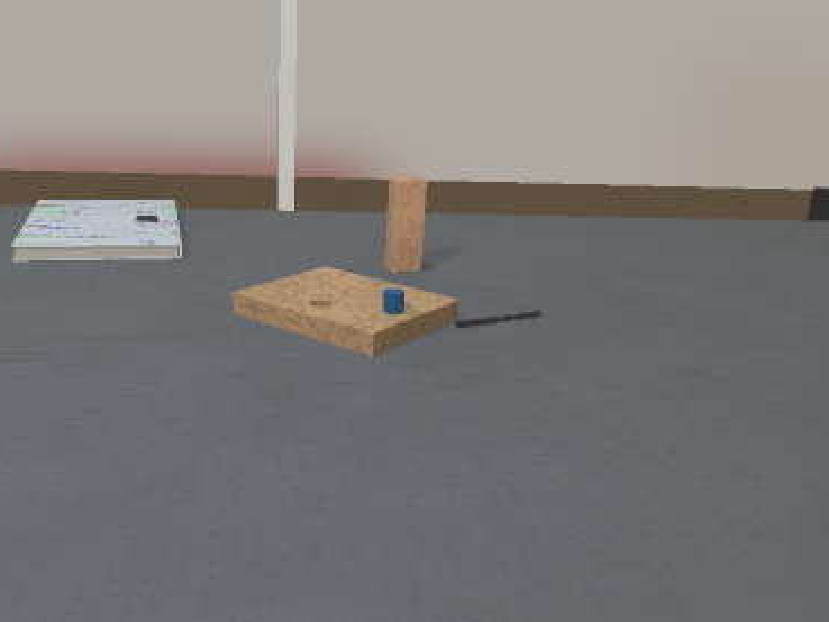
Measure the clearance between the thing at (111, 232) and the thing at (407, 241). 157 millimeters
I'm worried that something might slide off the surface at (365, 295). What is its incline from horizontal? 0 degrees
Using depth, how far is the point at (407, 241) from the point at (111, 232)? 239 millimeters
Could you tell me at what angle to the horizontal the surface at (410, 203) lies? 90 degrees
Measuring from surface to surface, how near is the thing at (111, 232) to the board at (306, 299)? 125 millimeters
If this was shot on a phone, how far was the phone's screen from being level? 72 degrees
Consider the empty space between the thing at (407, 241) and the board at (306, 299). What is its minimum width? 62 millimeters
